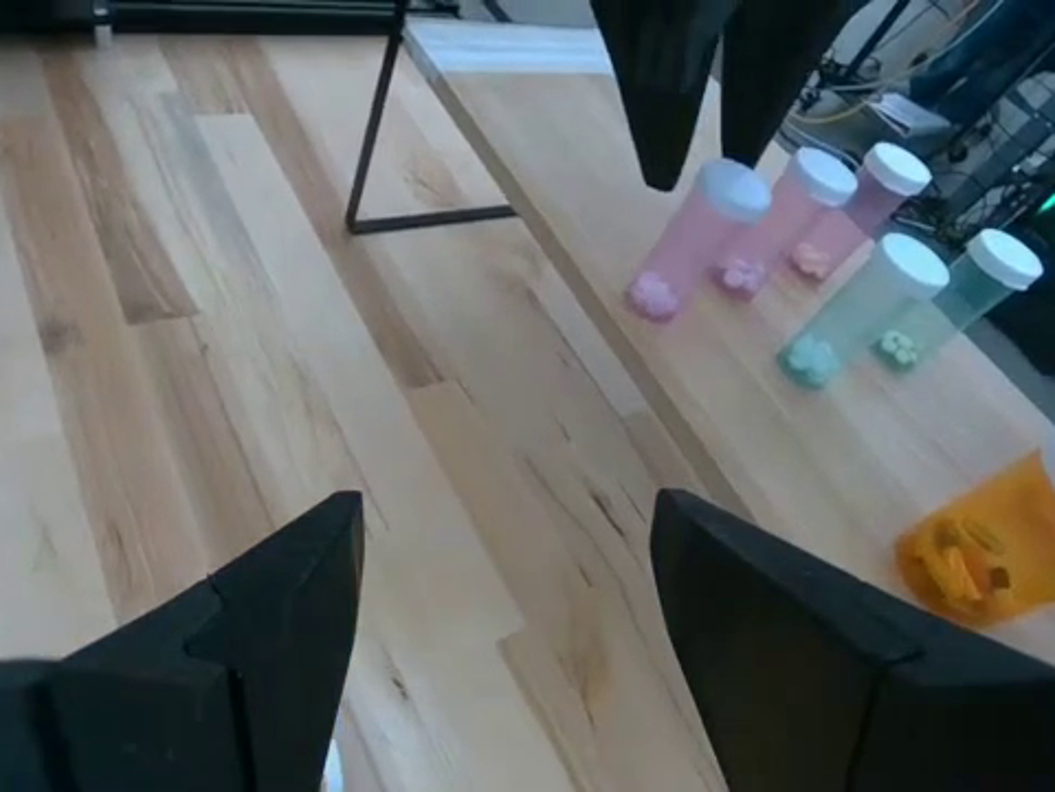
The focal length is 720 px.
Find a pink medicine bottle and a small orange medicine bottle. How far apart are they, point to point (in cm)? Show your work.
Pink medicine bottle: pixel (814, 188), depth ≈ 26.7 cm
Small orange medicine bottle: pixel (1029, 542), depth ≈ 20.8 cm
Difference across the image ≈ 12.6 cm
Depth difference = 26.7 - 20.8 = 5.9 cm
Straight-line distance = √(difference across the image² + depth difference²) = √(12.6² + 5.9²) = 13.9 cm
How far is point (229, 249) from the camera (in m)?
0.445
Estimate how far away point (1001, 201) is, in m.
2.400
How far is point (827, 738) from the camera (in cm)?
6.6
